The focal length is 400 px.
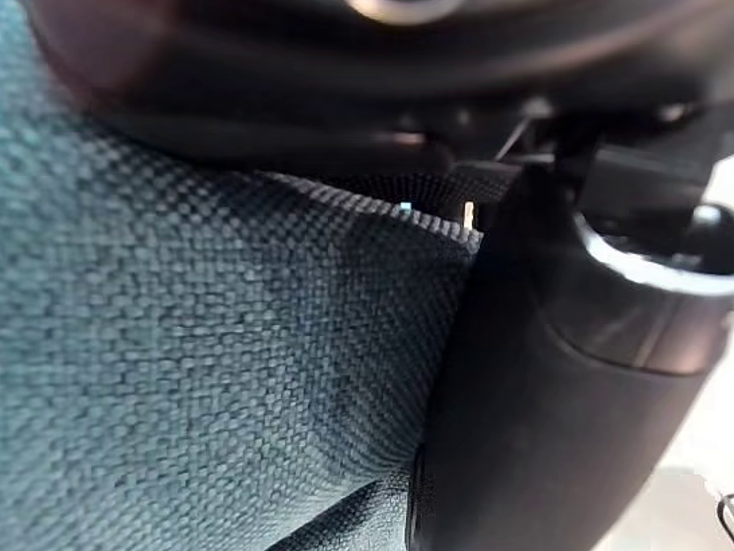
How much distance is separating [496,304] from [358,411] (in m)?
0.030

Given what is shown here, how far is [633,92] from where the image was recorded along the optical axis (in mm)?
47

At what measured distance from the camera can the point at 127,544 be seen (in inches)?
2.27

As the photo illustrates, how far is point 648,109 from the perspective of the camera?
0.162 feet

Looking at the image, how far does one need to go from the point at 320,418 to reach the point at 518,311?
36 millimetres

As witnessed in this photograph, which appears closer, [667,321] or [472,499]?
[667,321]

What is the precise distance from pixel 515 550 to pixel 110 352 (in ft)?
0.243

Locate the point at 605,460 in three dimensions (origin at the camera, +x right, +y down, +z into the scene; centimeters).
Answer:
(3.7, 2.9, 5.8)

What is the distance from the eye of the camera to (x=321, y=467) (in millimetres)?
67

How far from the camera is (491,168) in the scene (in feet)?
0.203

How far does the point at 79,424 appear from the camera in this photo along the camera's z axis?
0.053 metres

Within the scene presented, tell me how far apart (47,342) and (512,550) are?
80 mm

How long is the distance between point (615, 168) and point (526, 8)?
0.078 ft

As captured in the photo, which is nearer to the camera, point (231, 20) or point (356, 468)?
point (231, 20)

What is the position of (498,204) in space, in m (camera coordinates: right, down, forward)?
(0.022, -0.012, 0.066)

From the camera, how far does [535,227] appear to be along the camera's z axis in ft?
0.178

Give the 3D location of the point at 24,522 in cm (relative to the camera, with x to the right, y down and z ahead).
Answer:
(-4.2, 3.0, 5.1)

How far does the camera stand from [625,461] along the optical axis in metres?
0.058

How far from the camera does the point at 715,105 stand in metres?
0.048

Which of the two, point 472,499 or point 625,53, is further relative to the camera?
point 472,499

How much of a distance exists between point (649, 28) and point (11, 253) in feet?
0.240
